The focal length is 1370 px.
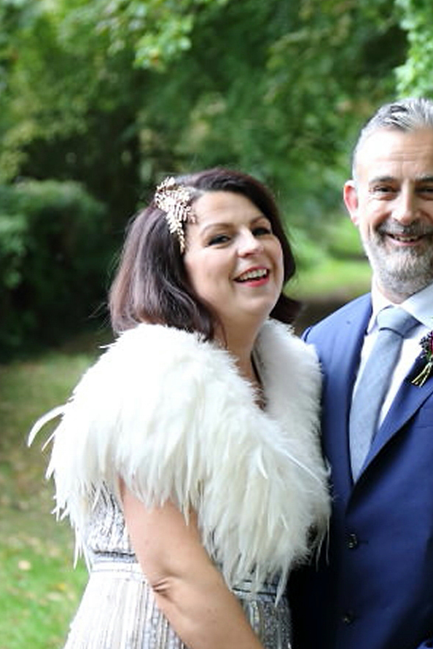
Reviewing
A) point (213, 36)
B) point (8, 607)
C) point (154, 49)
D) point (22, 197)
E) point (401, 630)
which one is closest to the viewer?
point (401, 630)

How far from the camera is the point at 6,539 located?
9.61 m

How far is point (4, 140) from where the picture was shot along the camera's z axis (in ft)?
62.3

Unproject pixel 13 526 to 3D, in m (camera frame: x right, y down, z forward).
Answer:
(-1.45, 1.45, 9.93)

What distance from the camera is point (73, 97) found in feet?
54.7

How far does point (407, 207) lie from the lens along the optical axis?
2820mm

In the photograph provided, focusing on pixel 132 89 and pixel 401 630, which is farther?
pixel 132 89

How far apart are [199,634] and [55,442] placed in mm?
533

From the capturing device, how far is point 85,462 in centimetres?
267

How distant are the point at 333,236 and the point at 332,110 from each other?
1598 cm

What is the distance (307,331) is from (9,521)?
6979mm

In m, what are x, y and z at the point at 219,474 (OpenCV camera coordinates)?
(0.01, 0.28, 2.60)

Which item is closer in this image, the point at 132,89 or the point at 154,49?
the point at 154,49

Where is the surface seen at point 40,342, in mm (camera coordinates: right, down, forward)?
(-2132, 222, 16816)

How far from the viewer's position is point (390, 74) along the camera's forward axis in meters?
12.4

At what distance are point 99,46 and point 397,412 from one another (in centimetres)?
1217

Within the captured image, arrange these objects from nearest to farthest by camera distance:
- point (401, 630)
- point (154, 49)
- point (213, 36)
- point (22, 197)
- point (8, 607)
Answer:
point (401, 630) < point (8, 607) < point (154, 49) < point (213, 36) < point (22, 197)

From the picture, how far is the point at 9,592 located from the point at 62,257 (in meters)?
9.55

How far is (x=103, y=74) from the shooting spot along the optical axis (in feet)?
52.9

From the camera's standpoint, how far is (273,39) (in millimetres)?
13549

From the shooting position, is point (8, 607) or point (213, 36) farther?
point (213, 36)

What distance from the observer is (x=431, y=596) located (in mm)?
2670

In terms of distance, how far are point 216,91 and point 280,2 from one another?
99.7 inches
